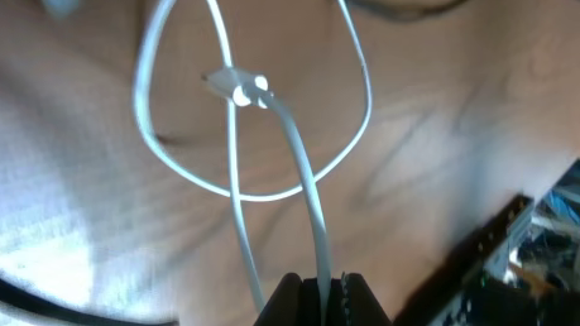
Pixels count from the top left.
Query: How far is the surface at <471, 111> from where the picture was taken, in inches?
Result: 15.2 inches
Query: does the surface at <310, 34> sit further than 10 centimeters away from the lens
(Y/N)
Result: Y
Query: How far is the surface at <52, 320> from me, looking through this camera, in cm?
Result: 17.5 centimeters
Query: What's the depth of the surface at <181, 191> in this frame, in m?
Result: 0.197 meters
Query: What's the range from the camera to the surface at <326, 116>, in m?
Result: 0.249 meters
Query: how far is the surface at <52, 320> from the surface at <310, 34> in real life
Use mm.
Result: 177 millimeters
